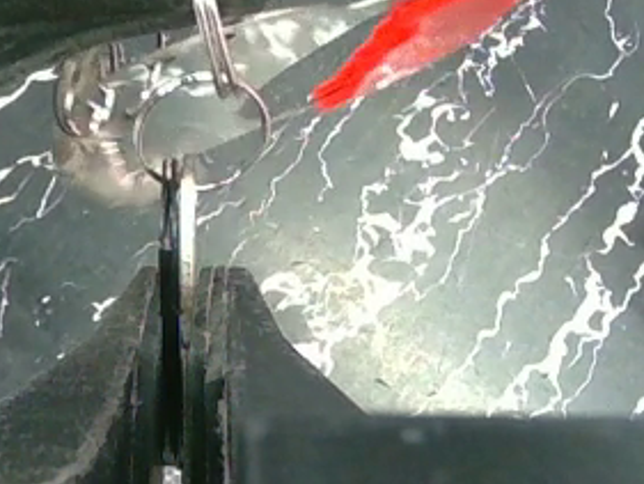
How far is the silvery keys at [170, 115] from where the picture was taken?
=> Maybe 143 mm.
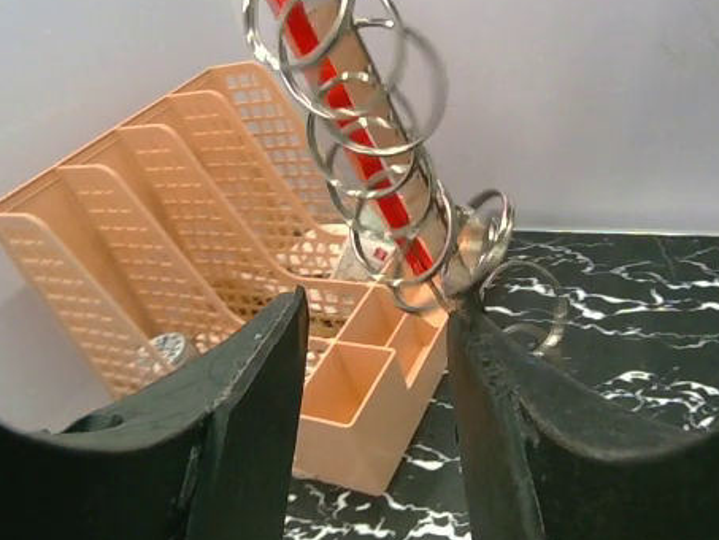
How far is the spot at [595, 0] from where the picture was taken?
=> Maybe 602 mm.
